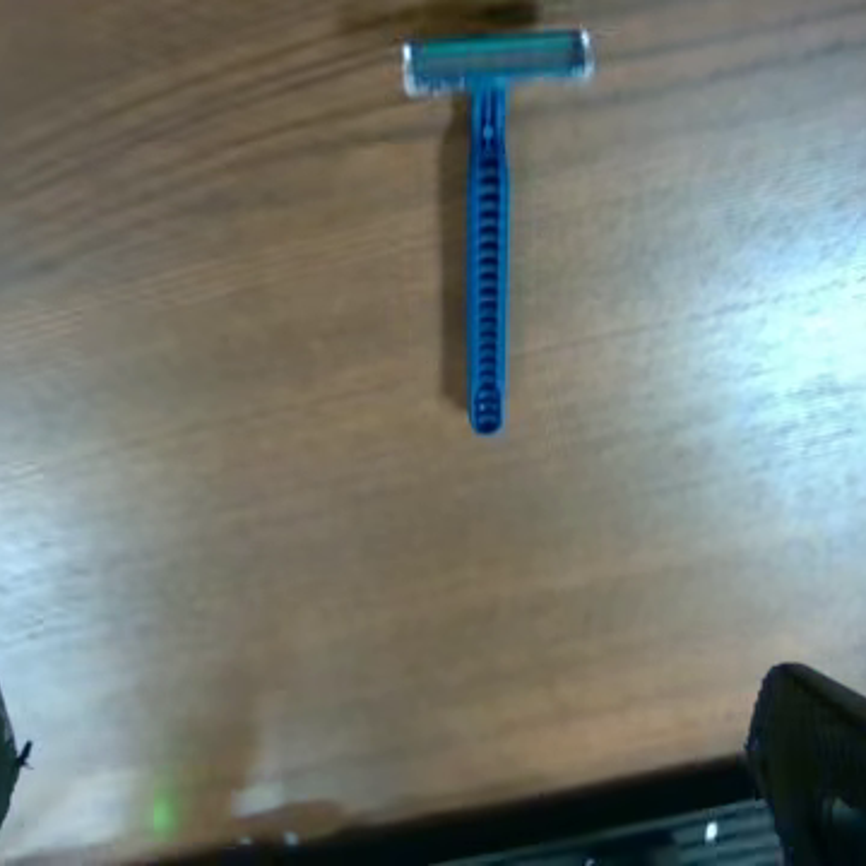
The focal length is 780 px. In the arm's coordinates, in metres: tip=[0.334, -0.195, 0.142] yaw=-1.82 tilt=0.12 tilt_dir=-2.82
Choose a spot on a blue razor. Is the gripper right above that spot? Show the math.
Blue razor: pixel (477, 63)
Where the gripper would land: (355, 271)
Error right in the picture ≈ 0.029 m
Error up in the picture ≈ 0.056 m
Picture right, in the arm's axes = (cos(yaw), sin(yaw)) = (cos(-1.82), sin(-1.82)) = (-0.247, -0.969)
Picture up, in the arm's axes = (-sin(yaw), cos(yaw)) = (0.969, -0.247)
Move = error right × picture right + error up × picture up = 0.029 × (-0.247, -0.969) + 0.056 × (0.969, -0.247) = (0.047, -0.042) m
New position = tip + move = (0.334, -0.195) + (0.047, -0.042) = (0.381, -0.237) m
Length of the move = √(0.047² + (-0.042)²) = 0.063 m
Lined up (within 0.02 m)? 0.063 ≥ 0.02, so no
